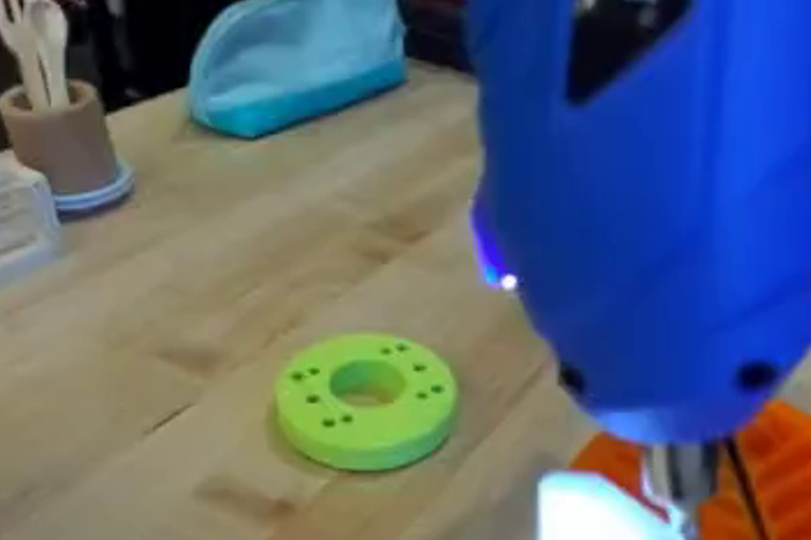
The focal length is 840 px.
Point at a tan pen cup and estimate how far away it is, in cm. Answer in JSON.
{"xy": [59, 135], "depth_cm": 52.5}
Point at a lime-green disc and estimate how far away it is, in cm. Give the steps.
Pixel: (362, 388)
Edge pixels: (276, 402), (457, 402)
Size in the image = 457 - 276 = 181 px
True size ≈ 8.6 cm
Depth = focal length · true size / size in the image = 840 · 8.6 / 181 = 39.9 cm
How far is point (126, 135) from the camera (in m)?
0.659
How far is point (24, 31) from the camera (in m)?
0.534
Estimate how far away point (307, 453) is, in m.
0.392
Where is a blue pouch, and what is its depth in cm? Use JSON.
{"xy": [302, 45], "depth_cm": 69.4}
